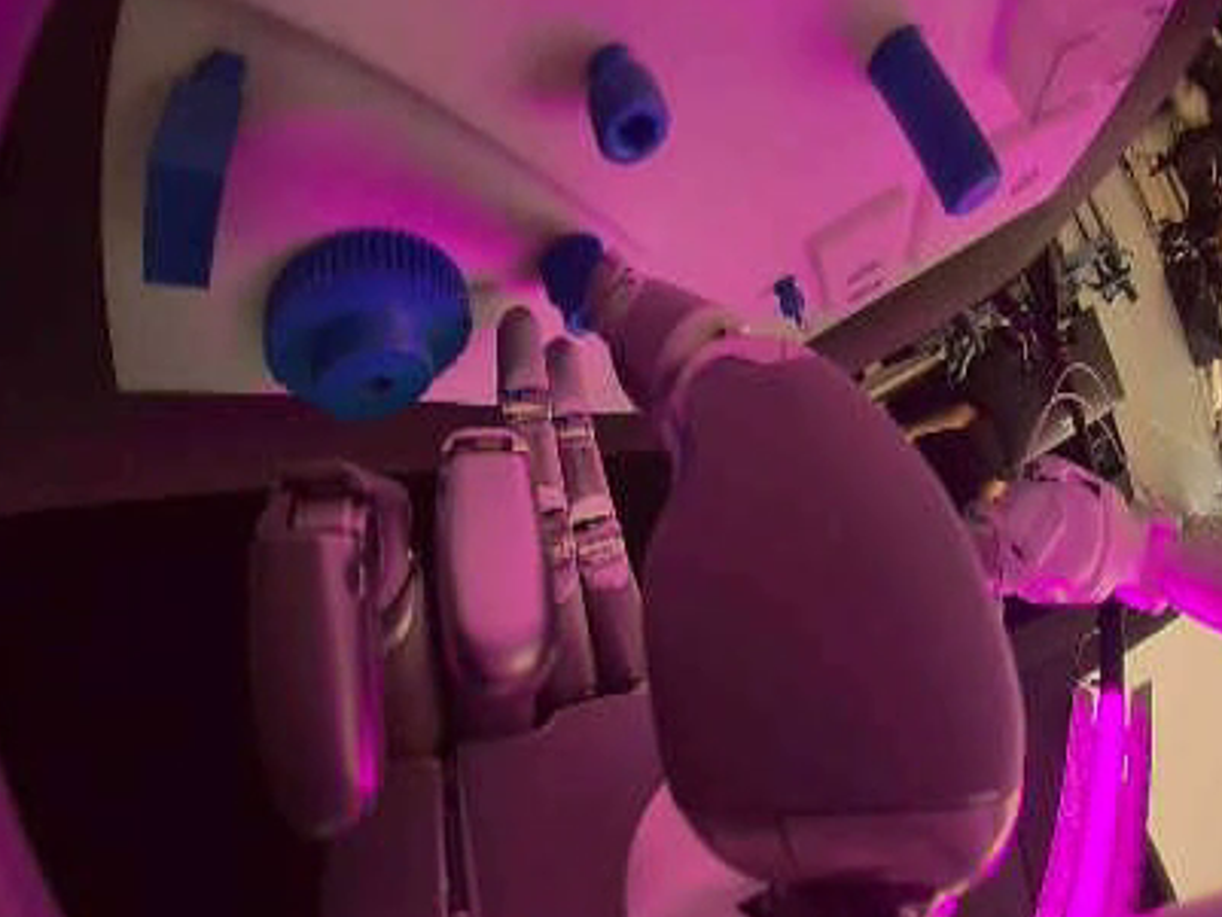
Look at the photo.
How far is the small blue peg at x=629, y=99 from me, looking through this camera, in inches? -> 2.2in.
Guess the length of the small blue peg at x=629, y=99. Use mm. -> 19mm, roughly.
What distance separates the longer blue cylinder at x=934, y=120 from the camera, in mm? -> About 69mm.
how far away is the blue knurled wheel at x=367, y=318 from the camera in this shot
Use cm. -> 8.6cm or so.
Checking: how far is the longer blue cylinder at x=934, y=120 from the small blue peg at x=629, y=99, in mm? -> Estimated: 69mm.
